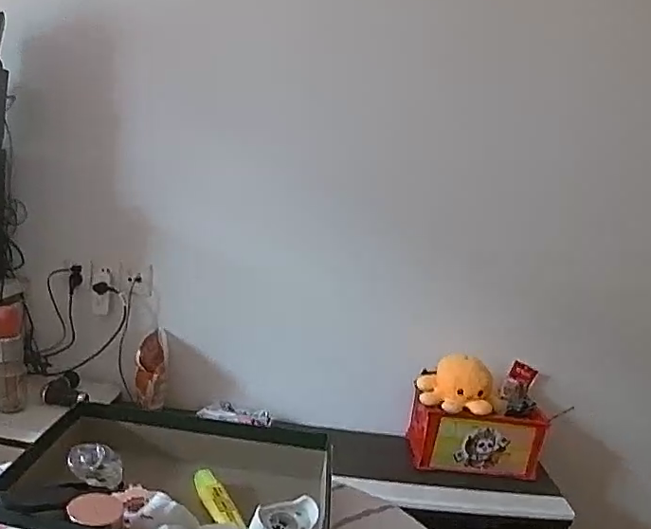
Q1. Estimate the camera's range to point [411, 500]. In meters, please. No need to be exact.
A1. 1.17 meters

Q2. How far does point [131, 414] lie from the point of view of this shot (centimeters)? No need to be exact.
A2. 58 centimeters

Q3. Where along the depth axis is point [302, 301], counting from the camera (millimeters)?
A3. 1482 millimeters

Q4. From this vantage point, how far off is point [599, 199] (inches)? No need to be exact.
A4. 58 inches

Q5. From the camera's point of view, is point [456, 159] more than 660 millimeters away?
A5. Yes

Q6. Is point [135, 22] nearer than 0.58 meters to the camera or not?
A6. No

